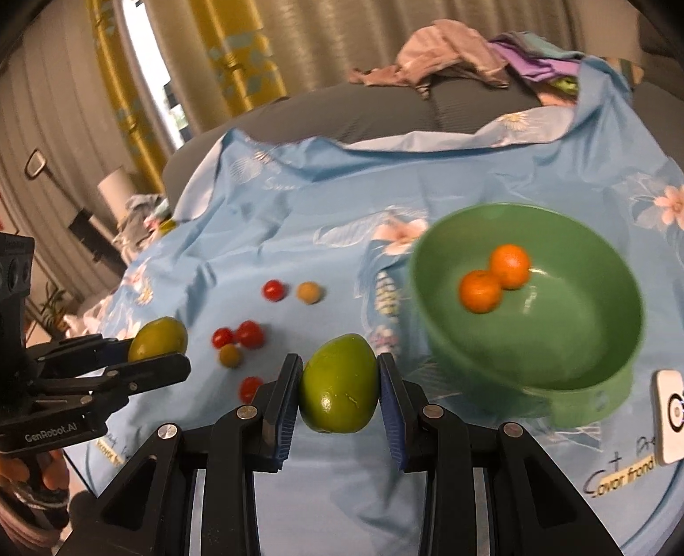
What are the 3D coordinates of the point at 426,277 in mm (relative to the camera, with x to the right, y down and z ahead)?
(72, -1, 227)

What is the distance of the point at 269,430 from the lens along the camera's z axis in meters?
0.07

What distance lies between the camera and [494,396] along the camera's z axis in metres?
0.14

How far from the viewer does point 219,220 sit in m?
0.56

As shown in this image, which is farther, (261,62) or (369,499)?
(261,62)

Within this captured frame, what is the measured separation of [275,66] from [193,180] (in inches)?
24.29

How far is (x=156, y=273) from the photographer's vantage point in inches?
17.64

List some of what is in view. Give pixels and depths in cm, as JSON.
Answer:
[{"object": "green fruit", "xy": [340, 389], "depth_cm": 9.3}, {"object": "green bowl", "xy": [433, 341], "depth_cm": 15.5}]

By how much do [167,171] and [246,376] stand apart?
0.72 m

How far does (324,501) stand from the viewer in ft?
0.48

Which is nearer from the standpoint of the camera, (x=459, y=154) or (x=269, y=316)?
(x=269, y=316)

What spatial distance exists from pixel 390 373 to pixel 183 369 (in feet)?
0.38

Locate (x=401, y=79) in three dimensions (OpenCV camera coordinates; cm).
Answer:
(13.9, -46.5, 50.1)

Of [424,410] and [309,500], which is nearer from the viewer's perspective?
[424,410]

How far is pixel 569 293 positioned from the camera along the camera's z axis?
0.21 metres

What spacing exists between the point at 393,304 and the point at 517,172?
0.36 meters

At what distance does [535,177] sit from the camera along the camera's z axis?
1.239ft

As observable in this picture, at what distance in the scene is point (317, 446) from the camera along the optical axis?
179 mm
